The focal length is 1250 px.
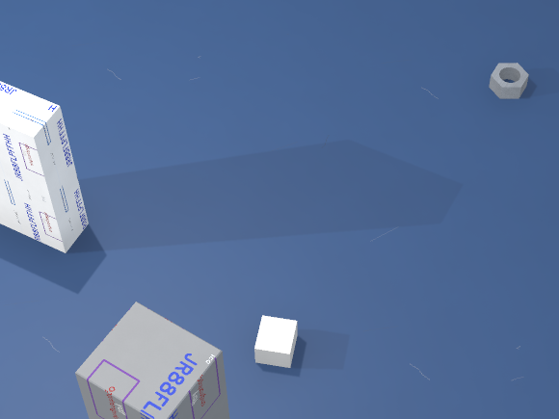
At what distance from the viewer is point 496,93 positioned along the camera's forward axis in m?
1.232

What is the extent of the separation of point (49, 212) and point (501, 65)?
466mm

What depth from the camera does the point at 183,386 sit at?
80.7cm

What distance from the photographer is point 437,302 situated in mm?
1090

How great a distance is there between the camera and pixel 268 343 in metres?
1.042

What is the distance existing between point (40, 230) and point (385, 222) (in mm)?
311

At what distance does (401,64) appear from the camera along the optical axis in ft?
4.138

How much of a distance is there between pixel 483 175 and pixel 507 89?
10.1cm

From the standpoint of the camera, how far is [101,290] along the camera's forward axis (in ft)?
3.625

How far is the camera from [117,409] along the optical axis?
820mm

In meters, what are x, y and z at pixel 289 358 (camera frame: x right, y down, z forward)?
(0.008, 0.124, 1.042)

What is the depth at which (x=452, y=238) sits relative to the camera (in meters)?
1.132

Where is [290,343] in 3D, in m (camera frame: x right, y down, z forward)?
(0.009, 0.112, 1.042)

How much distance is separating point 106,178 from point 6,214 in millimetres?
103
